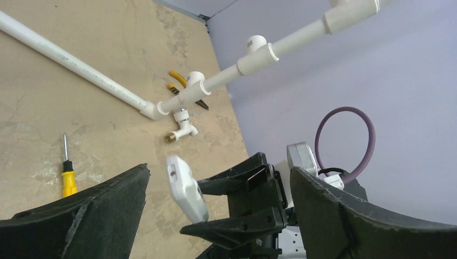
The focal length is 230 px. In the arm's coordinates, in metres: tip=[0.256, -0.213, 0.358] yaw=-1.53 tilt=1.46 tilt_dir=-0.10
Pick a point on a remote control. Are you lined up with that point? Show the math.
Remote control: at (186, 189)
Going straight down, the gripper lands at: (37, 225)
Gap right in the image ≈ 0.038 m
Gap up in the image ≈ 0.011 m
Image right, in the arm's axes = (cos(yaw), sin(yaw)) = (cos(-1.53), sin(-1.53)) = (0.041, -0.999)
Image up, in the arm's axes = (-sin(yaw), cos(yaw)) = (0.999, 0.041)
Move = gap right × image right + gap up × image up = 0.038 × (0.041, -0.999) + 0.011 × (0.999, 0.041) = (0.013, -0.038) m
Goal = tip + move = (0.256, -0.213) + (0.013, -0.038) = (0.269, -0.251) m
Distance to move = √(0.013² + (-0.038)²) = 0.040 m
Lined up (within 0.02 m)? 0.040 ≥ 0.02, so no
